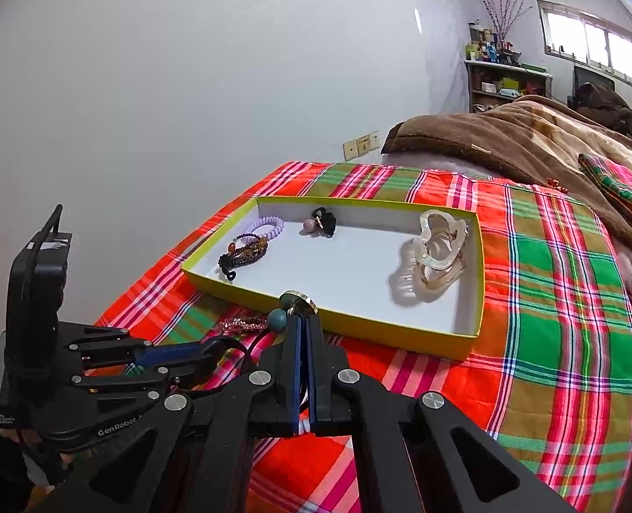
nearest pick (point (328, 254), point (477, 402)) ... Point (477, 402)
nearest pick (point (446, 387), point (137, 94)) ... Point (446, 387)
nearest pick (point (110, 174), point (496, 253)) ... Point (496, 253)
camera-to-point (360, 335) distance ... 7.5 inches
